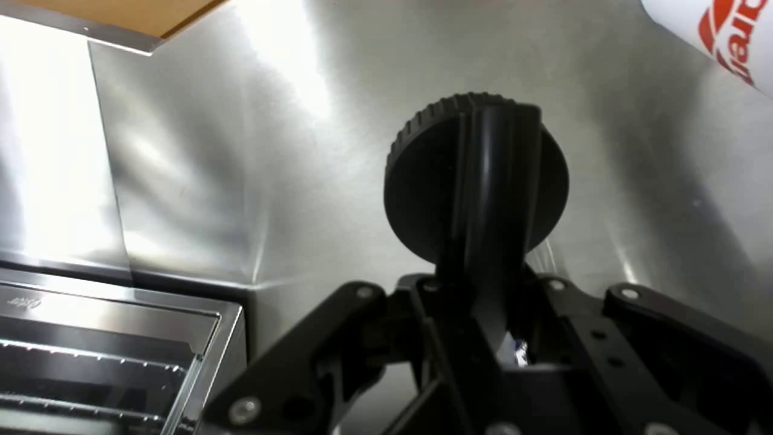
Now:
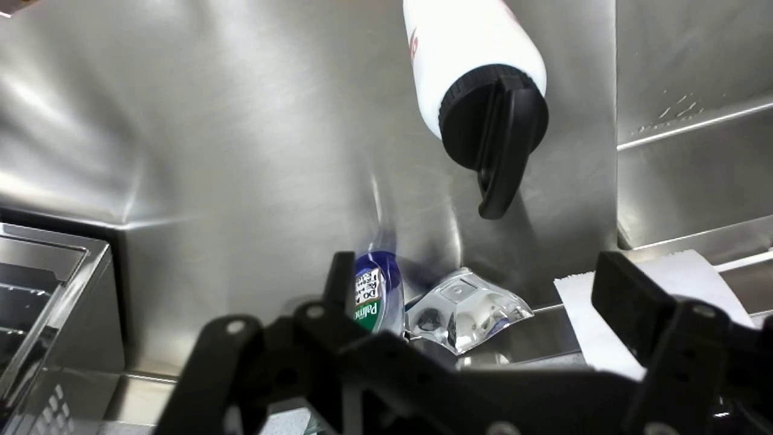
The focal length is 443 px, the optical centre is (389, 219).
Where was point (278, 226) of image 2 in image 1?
hidden
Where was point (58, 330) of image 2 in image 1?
[197, 414]
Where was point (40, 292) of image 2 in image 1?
[174, 368]
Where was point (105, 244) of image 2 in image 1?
[238, 307]
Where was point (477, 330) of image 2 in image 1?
hidden
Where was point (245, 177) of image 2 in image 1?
hidden
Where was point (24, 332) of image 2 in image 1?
[161, 418]
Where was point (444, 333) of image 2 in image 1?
hidden
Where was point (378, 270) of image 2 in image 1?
hidden
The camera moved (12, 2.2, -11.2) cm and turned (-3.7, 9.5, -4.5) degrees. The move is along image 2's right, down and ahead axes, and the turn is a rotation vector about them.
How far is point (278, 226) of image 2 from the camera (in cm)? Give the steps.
Same point in image 1: hidden, so can't triangulate
Depth: about 67.5 cm
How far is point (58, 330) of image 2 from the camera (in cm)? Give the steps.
Same point in image 1: (197, 414)
Lens distortion: small
With the camera's turn undone = (197, 414) rotated by (3.7, -9.5, 4.5) degrees = (94, 378)
Disparity in y = 378 - 330 = 48 px
Pixels from centre = 378 - 219 = 159 px
Depth = (focal length * move down - pixels from centre * move ahead) / disparity = (443 * 2.2 - 159 * (-11.2)) / 48 = (974.6 - (-1780.8)) / 48 = 2755.4 / 48 = 57.4 cm
